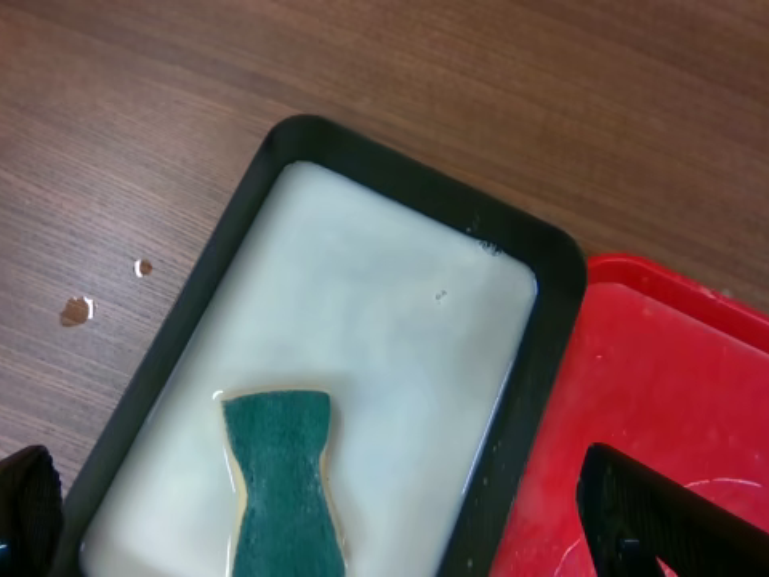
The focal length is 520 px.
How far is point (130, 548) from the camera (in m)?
0.260
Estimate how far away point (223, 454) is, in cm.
27.5
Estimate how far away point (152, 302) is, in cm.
29.4
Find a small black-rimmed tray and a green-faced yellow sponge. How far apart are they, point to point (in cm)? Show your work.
Small black-rimmed tray: at (385, 290), depth ≈ 30.3 cm
Green-faced yellow sponge: at (277, 422), depth ≈ 25.2 cm
Gap across the image ≈ 8.6 cm
Depth gap = 30.3 − 25.2 = 5.1 cm
Distance = √(gap across the image² + depth gap²) = √(8.6² + 5.1²) = 10.0 cm
